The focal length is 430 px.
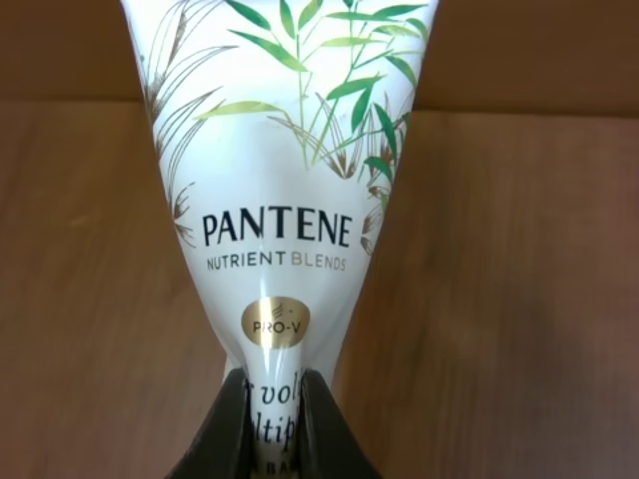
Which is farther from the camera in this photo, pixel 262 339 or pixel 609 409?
pixel 609 409

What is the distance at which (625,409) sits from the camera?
18.6cm

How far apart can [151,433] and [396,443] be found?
4.74 inches

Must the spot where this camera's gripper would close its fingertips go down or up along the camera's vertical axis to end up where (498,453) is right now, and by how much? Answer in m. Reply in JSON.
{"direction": "down", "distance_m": 0.055}

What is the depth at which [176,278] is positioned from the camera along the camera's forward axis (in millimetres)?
235

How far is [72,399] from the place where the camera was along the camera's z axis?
22.3 cm

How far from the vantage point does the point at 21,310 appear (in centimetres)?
24.5

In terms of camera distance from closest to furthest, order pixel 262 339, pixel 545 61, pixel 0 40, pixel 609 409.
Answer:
pixel 262 339 → pixel 609 409 → pixel 545 61 → pixel 0 40

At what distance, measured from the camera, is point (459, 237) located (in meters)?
0.22

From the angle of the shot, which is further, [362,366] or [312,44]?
[362,366]

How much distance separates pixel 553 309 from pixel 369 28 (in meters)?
0.16

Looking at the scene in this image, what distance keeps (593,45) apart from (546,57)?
0.02m

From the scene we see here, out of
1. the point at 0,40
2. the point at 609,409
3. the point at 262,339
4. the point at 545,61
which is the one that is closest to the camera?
the point at 262,339

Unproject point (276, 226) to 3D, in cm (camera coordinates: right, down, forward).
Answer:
(-0.8, -0.2, 8.2)

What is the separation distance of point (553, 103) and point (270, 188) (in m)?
0.20

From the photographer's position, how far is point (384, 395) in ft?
0.66

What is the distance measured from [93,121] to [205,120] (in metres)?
0.24

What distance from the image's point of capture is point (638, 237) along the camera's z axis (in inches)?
8.07

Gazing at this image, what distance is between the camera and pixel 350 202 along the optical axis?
0.09 meters

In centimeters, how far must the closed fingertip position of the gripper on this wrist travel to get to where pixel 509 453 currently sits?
13.9

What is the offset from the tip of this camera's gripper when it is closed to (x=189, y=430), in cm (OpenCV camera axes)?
(-5.4, 6.1, 11.5)

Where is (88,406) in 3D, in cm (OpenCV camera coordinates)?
(-12.4, 9.0, 22.0)

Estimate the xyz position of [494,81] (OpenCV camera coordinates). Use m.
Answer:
(0.087, -0.079, 0.226)

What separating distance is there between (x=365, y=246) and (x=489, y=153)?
6.46 inches

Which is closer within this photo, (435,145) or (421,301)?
(421,301)

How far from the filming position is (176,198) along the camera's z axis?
87 millimetres

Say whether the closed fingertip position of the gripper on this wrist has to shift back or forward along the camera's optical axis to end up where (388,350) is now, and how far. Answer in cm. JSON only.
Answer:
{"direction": "forward", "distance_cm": 11.3}
